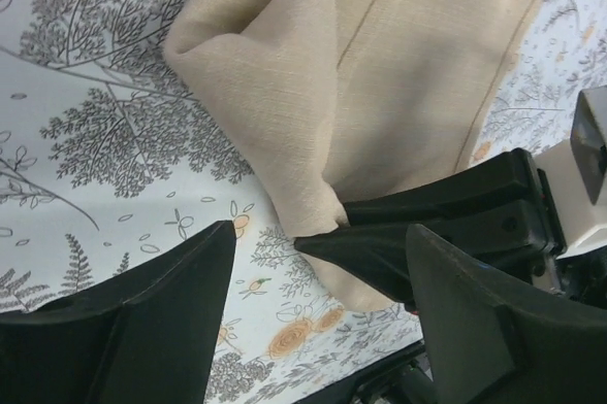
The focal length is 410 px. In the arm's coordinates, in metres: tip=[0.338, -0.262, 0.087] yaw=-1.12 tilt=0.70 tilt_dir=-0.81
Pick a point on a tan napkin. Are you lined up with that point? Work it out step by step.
Tan napkin: at (347, 55)
Where the gripper would land, going straight down: (248, 168)
Error right in the picture ≈ 0.069 m
Error up in the picture ≈ 0.031 m
Picture right, in the arm's axes = (cos(yaw), sin(yaw)) = (cos(-1.12), sin(-1.12)) = (0.436, -0.900)
Picture up, in the arm's axes = (-sin(yaw), cos(yaw)) = (0.900, 0.436)
Move = error right × picture right + error up × picture up = 0.069 × (0.436, -0.900) + 0.031 × (0.900, 0.436) = (0.058, -0.049) m
New position = tip + move = (0.338, -0.262) + (0.058, -0.049) = (0.396, -0.311) m
Distance to move = √(0.058² + (-0.049)²) = 0.076 m
Lined up (within 0.02 m)? 0.076 ≥ 0.02, so no
